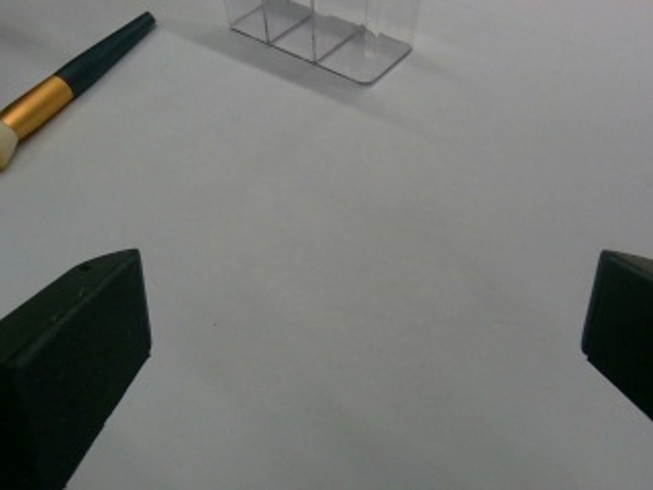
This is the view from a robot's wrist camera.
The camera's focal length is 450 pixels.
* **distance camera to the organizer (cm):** 26.2
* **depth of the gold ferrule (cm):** 25.3
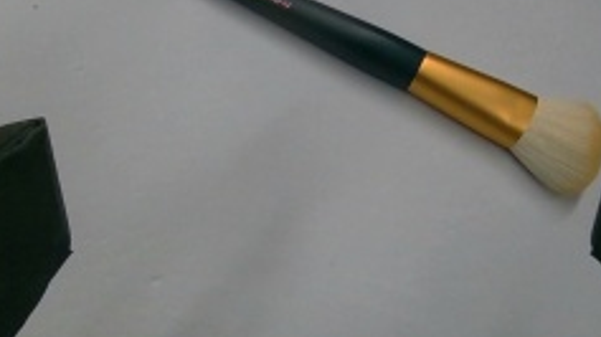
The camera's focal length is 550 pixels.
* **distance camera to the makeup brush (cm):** 20.3
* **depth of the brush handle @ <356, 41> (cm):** 21.1
